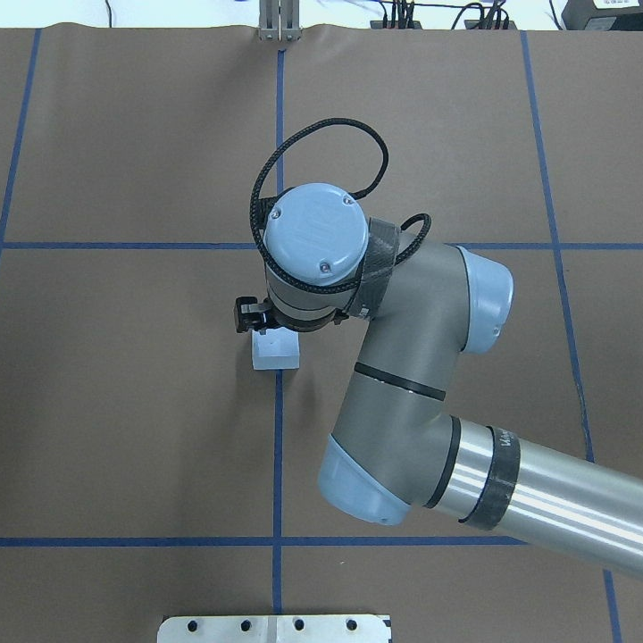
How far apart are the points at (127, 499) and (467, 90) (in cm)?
79.5
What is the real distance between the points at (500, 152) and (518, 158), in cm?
2.8
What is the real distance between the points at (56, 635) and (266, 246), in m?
0.549
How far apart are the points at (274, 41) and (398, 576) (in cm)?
82.7
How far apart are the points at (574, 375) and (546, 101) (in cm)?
45.1
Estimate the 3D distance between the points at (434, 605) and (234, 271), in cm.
49.9
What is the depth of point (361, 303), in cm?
47.8
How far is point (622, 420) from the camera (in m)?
0.817
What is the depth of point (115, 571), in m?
0.743
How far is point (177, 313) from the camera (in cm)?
86.1
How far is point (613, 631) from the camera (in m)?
0.729
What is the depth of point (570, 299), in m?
0.872
